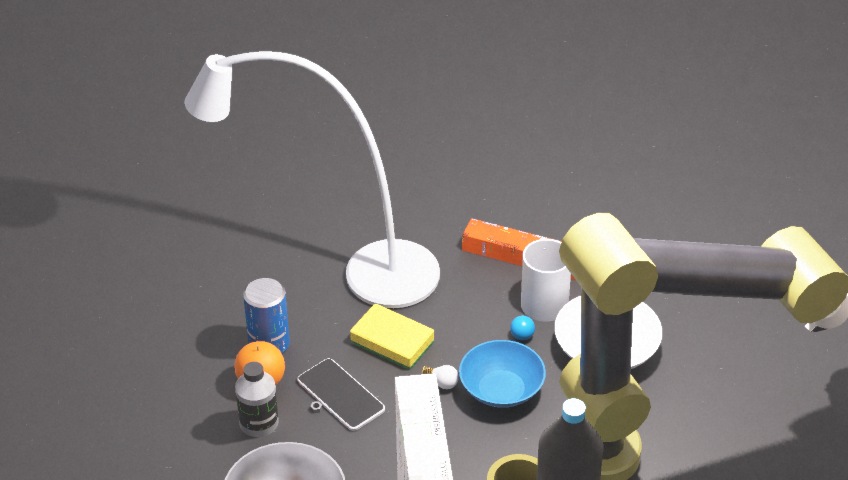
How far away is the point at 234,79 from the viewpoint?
335.8 cm

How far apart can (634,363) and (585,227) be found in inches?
18.97

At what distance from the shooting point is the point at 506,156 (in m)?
3.191

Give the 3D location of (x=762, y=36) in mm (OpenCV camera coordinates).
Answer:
(660, -397, 3448)

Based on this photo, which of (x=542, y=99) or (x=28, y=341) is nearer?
(x=28, y=341)

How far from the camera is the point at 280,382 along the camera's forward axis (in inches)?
110.07

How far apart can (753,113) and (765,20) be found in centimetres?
29.5

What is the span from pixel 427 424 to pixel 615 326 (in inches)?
11.70

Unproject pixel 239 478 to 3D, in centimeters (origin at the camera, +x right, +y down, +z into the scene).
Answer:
(-27.2, 35.2, 261.2)

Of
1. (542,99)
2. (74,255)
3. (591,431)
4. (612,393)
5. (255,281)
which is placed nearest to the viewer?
(591,431)

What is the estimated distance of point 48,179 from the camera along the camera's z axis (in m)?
3.152

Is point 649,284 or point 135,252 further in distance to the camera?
point 135,252

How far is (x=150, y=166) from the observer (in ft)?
10.421

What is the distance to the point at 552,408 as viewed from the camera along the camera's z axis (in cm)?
275.3

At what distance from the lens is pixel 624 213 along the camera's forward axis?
10.101 ft

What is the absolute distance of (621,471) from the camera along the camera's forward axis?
262.1cm

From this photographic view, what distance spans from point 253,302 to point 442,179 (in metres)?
0.534
